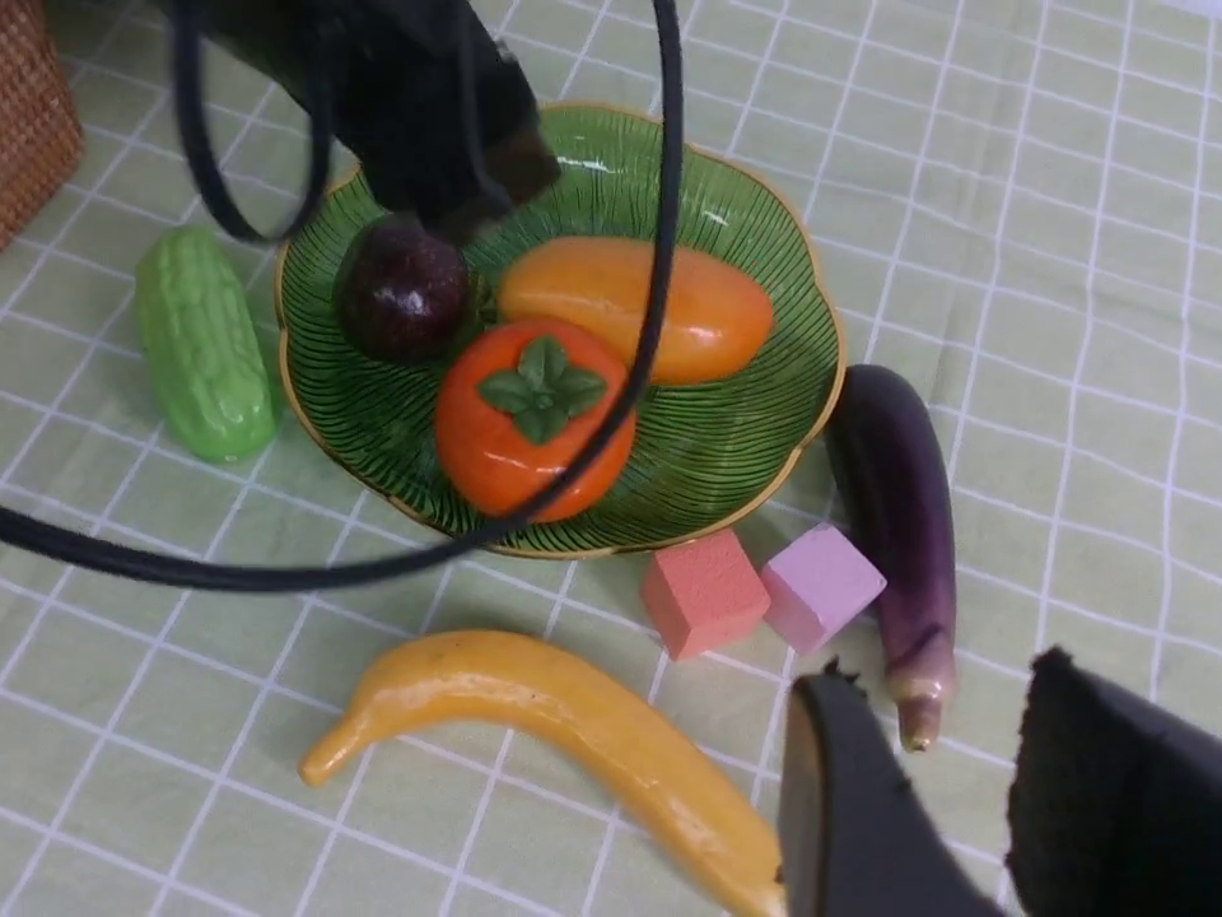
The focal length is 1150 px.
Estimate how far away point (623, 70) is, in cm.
64.9
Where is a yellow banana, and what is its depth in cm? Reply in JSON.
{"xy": [568, 725], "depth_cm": 42.7}
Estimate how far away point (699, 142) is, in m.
0.624
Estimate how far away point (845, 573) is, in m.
0.459
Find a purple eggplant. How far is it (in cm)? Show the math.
Location: (892, 510)
Opposite edges: (866, 365), (940, 716)
Size in the image = sqrt((940 - 866)**2 + (716 - 365)**2) = 359 px
Actual size ~ 15.5 cm
Distance from the camera = focal length * actual size / size in the image = 1150 * 15.5 / 359 = 49.7 cm
